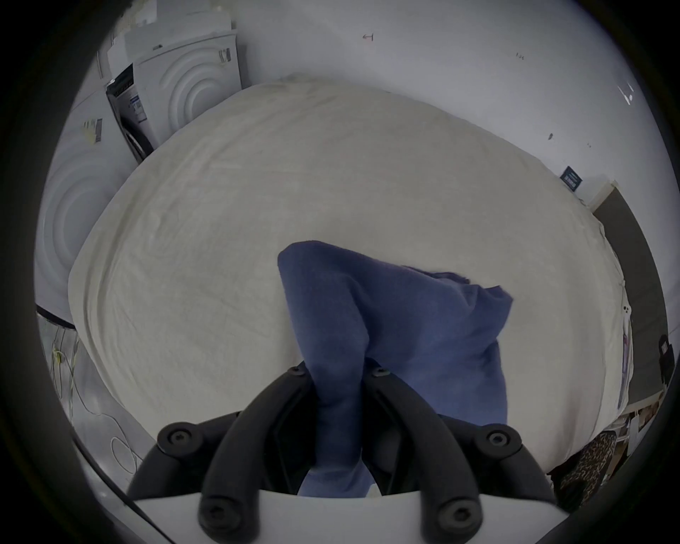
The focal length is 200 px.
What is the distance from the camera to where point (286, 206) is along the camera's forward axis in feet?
0.798

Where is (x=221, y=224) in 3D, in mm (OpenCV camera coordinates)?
(-154, -63, 227)

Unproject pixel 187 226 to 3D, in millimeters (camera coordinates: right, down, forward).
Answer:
(-213, -64, 222)

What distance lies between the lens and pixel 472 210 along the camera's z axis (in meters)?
0.274

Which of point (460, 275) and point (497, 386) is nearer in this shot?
point (497, 386)

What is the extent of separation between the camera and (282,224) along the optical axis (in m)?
0.231

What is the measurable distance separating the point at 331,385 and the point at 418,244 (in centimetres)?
19.8

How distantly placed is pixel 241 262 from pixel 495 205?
1.394 feet

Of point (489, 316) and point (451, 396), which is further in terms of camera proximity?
point (489, 316)

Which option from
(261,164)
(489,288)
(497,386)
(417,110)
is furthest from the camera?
(417,110)

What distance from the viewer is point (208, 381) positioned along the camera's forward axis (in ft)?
0.490

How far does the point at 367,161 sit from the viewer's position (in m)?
0.298

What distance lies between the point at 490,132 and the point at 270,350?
1.109 meters

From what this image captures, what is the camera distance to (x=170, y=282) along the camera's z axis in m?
0.187

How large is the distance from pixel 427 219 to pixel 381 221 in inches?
2.68

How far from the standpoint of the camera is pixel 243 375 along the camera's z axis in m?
0.157

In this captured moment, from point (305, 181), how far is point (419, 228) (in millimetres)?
169

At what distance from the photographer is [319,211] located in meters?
0.243

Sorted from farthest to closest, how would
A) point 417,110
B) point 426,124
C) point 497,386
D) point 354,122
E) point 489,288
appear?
point 417,110
point 426,124
point 354,122
point 489,288
point 497,386

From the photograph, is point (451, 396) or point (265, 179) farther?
point (265, 179)

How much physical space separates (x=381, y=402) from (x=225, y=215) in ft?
0.881

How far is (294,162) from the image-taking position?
0.285m

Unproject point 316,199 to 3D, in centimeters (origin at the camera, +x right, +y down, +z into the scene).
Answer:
(-3.2, -9.7, 25.1)
